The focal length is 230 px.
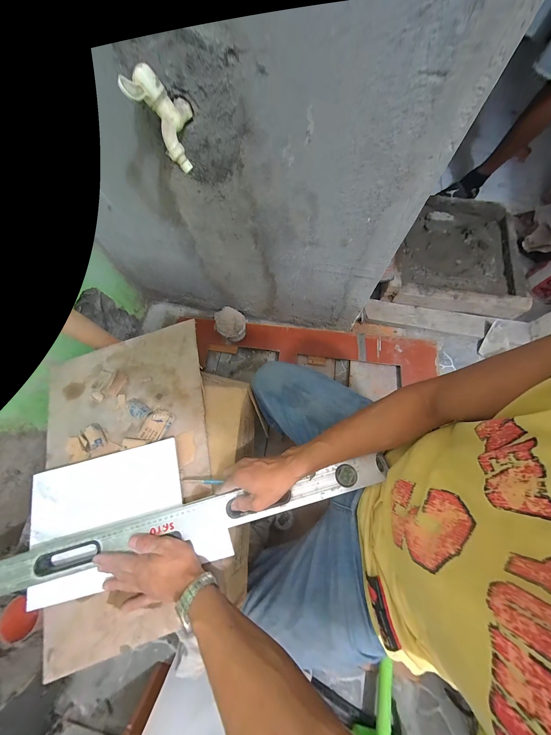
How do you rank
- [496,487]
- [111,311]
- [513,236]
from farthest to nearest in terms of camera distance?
1. [513,236]
2. [111,311]
3. [496,487]

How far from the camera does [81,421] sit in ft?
1.668

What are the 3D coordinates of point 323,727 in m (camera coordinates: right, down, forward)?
(0.041, 0.305, 0.197)

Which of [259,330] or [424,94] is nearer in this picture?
[424,94]

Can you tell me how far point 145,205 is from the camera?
1.644 ft

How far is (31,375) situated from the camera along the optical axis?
0.538 meters

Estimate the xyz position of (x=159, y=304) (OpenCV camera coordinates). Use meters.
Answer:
(-0.422, -0.231, 0.846)

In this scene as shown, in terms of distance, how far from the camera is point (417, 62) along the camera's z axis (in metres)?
0.247

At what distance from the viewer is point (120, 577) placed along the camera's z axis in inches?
14.93

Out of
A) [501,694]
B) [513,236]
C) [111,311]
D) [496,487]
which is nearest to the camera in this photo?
[501,694]

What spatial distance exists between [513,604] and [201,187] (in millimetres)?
650

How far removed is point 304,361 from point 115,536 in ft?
2.040

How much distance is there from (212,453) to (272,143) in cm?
54.3

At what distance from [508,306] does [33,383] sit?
1.327m

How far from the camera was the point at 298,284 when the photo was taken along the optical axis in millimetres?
626

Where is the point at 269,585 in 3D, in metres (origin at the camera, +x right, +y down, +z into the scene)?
(-0.011, 0.445, 0.474)

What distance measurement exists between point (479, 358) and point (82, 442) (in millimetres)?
1121

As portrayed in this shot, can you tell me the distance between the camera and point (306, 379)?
1.689 ft

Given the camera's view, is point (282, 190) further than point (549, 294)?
No

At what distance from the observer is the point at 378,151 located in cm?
33.5

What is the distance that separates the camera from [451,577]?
0.655 feet

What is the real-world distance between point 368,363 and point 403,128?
0.571 m

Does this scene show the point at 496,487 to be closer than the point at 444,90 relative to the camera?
Yes
